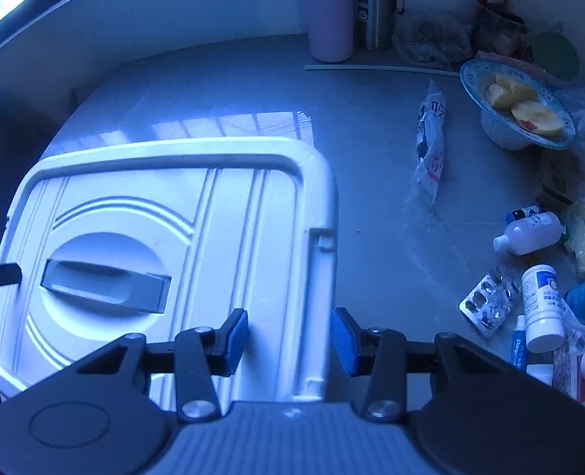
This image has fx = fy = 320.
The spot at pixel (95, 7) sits 0.471 metres from the camera.
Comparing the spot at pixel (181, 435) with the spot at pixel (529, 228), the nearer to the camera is the spot at pixel (181, 435).
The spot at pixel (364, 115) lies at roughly 0.454 metres from the camera.
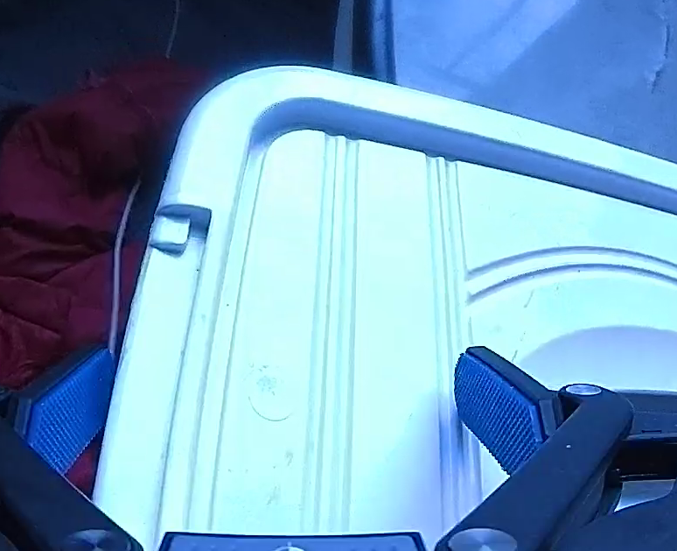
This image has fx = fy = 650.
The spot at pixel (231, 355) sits 0.145 metres from the camera.
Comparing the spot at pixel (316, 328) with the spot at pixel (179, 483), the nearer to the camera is the spot at pixel (179, 483).
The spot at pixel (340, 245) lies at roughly 0.169 metres from the camera.
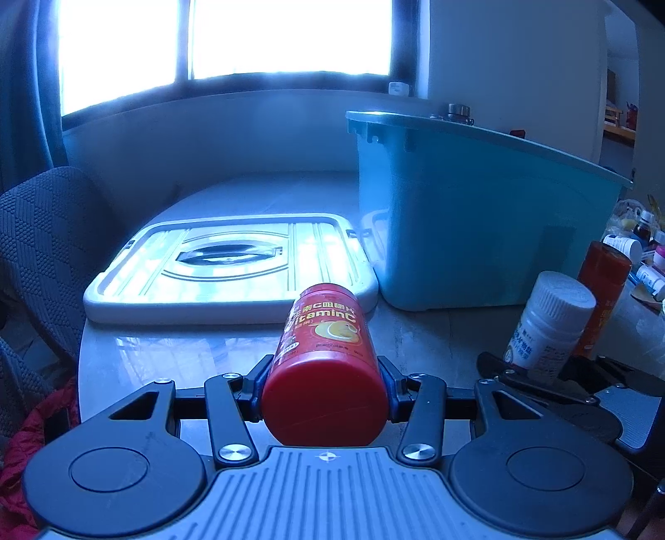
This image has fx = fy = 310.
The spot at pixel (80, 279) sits 0.597 metres from the camera.
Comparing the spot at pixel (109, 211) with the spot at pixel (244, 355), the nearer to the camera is the spot at pixel (244, 355).
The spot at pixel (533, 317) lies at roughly 0.182 metres from the camera.
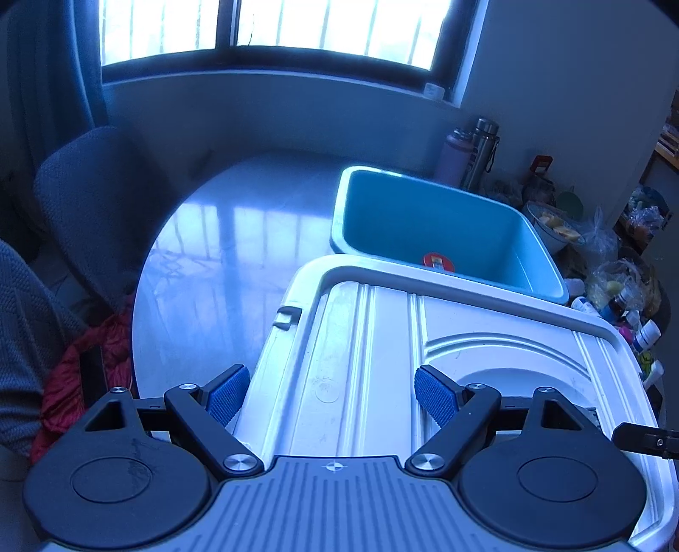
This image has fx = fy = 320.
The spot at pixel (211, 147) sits 0.906 metres from the camera.
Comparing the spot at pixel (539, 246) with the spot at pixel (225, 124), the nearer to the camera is the spot at pixel (539, 246).
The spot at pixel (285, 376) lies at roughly 0.145 metres from the camera.
